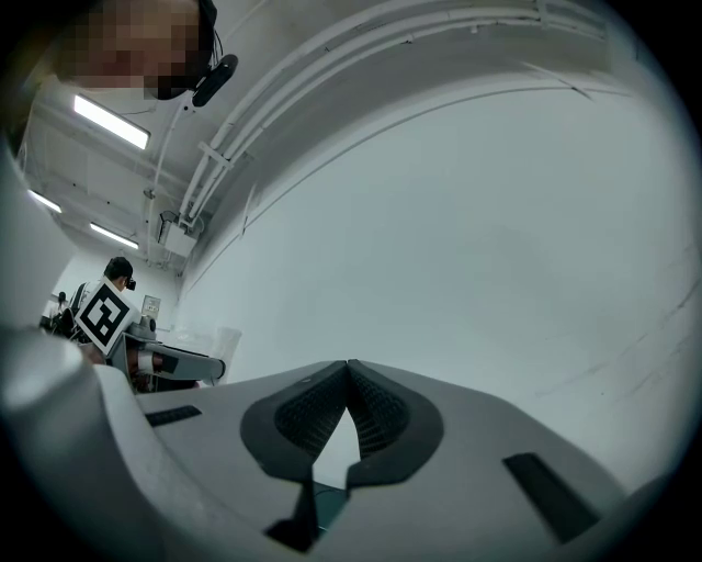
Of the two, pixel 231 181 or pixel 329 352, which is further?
pixel 231 181

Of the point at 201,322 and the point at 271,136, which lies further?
the point at 271,136

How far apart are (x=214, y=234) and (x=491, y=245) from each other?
322.9cm

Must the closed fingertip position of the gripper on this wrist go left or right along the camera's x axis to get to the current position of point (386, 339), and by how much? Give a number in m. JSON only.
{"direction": "right", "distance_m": 0.099}

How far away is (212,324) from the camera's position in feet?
3.775

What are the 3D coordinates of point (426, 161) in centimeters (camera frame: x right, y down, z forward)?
(27.1, -40.9, 48.6)

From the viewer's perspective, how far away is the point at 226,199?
2312mm

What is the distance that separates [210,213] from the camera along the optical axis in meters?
2.510

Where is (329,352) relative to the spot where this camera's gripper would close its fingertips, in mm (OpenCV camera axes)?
(-53, 174, 362)

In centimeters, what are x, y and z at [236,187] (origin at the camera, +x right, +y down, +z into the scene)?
(-182.2, -144.9, 216.1)

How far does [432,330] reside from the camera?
343 mm

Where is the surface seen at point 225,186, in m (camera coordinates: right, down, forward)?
(-2.069, -1.518, 2.164)

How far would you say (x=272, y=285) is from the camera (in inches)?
29.20

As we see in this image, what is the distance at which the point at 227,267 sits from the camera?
4.109 feet

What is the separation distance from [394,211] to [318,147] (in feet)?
3.597

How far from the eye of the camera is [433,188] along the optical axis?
1.457ft

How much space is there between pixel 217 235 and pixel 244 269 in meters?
1.649

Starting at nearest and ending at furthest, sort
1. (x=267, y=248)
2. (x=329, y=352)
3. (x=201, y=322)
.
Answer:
(x=329, y=352)
(x=267, y=248)
(x=201, y=322)

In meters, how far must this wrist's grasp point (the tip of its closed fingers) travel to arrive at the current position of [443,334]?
0.318

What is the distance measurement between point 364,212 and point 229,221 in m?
2.073

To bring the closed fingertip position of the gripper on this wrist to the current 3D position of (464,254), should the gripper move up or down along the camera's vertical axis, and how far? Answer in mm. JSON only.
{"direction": "up", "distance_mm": 109}

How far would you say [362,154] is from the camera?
691 millimetres

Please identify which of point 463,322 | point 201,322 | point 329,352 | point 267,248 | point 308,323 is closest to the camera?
point 463,322

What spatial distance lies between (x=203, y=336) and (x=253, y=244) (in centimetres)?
73.6

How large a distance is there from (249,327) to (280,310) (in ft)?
0.930

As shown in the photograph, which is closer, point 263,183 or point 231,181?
point 263,183

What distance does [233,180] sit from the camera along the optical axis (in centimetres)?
211.2
